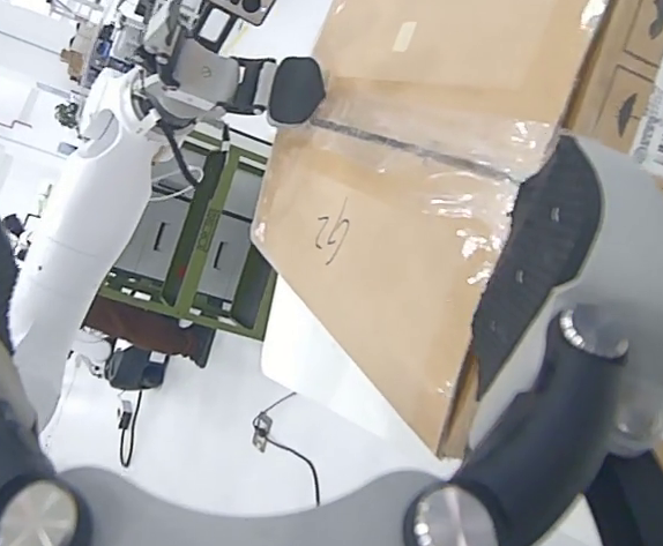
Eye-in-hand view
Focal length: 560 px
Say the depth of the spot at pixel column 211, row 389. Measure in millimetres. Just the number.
2696

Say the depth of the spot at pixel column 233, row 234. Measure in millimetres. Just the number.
2200

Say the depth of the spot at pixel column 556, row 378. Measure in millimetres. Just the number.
74

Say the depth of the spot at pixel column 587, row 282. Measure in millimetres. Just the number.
79

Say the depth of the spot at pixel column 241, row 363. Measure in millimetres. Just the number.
2481

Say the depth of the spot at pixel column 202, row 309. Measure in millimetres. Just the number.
2222

